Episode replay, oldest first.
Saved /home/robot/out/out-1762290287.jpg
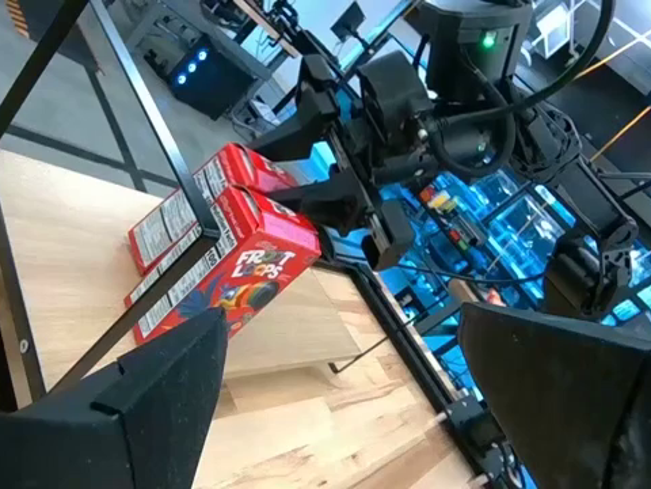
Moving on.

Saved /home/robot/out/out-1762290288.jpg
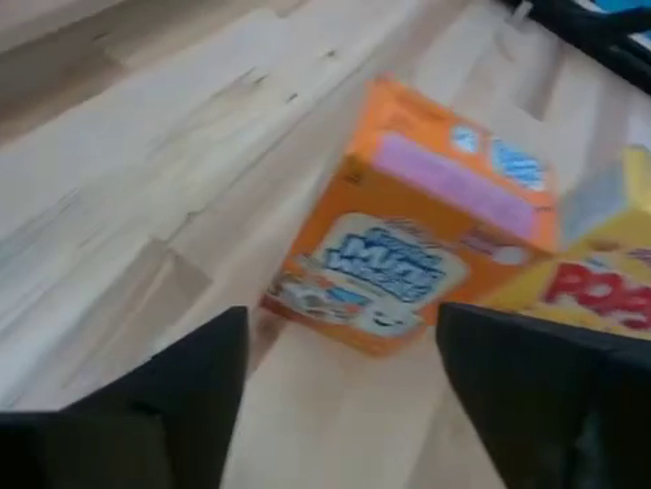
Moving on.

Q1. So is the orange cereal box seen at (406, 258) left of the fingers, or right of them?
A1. right

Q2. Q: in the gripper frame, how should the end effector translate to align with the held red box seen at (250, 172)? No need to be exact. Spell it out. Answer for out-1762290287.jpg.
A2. left by forty-four millimetres and up by two millimetres

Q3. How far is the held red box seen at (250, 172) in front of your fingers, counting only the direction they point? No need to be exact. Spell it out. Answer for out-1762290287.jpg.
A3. one hundred ninety-three millimetres

